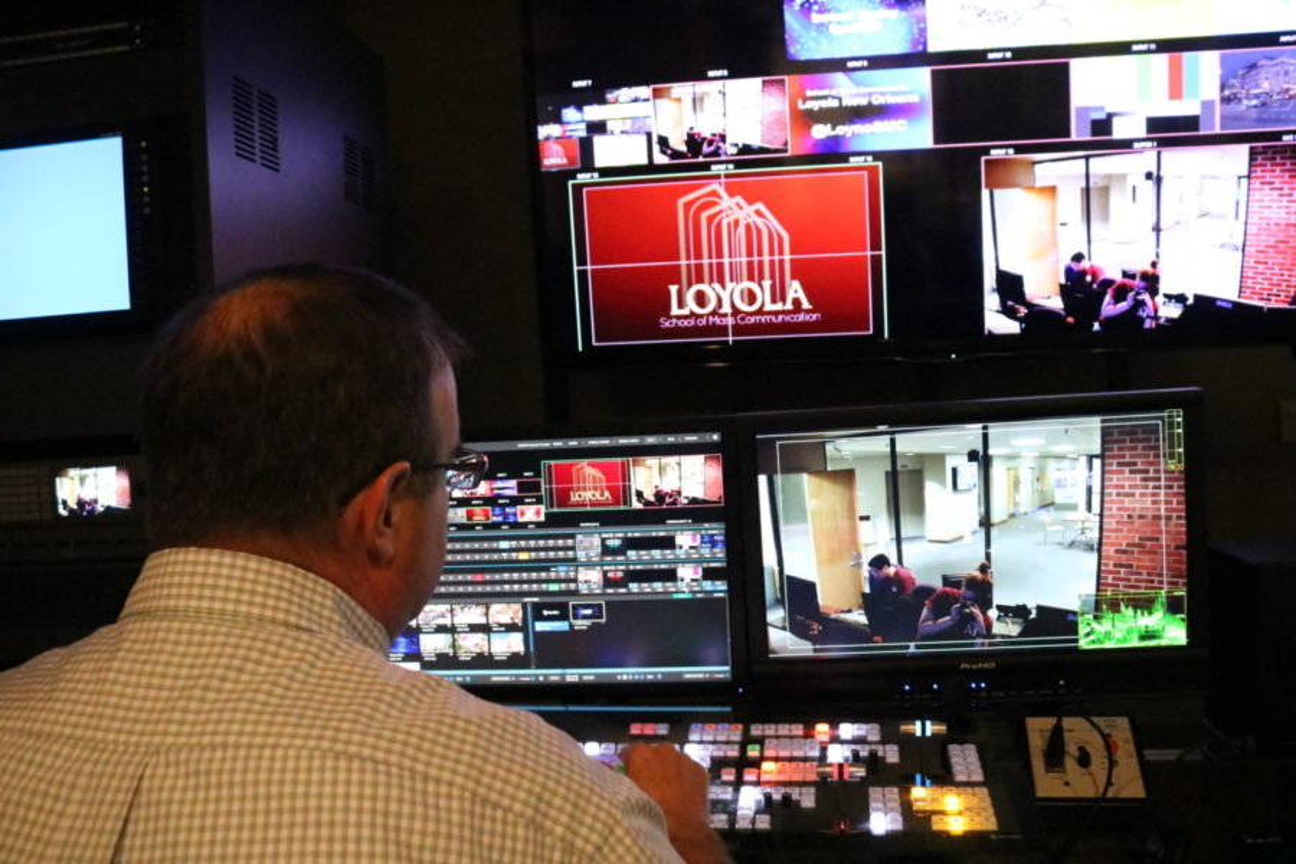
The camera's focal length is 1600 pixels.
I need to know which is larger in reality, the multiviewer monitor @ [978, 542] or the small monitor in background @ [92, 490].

That's the multiviewer monitor.

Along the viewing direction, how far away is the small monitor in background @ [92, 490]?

5.7 feet or so.

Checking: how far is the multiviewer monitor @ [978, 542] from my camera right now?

It's roughly 6.0 feet from the lens.

